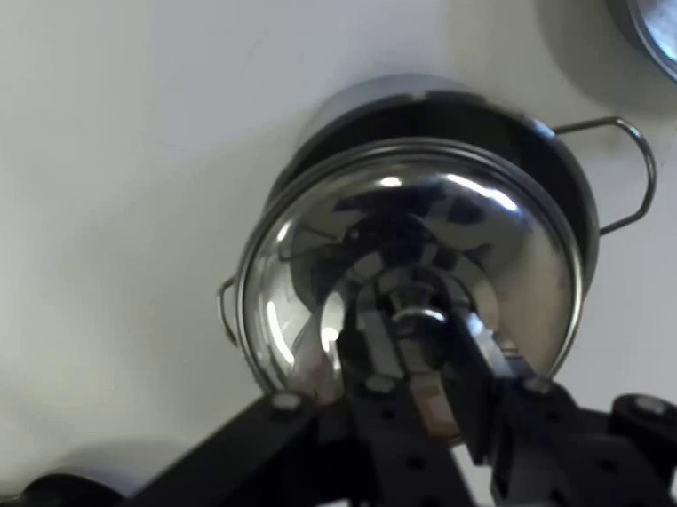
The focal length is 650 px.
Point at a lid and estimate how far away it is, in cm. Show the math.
Position in the image: (413, 205)
Edge pixels: (239, 282), (577, 246)
Apparent span = √((577 - 239)² + (282 - 246)²) = 340 px
Physical span ≈ 9.2 cm
Distance = focal length · physical span / apparent span = 650 · 9.2 / 340 = 17.6 cm
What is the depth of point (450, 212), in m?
0.17
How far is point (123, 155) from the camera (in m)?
0.25
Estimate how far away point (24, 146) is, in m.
0.26
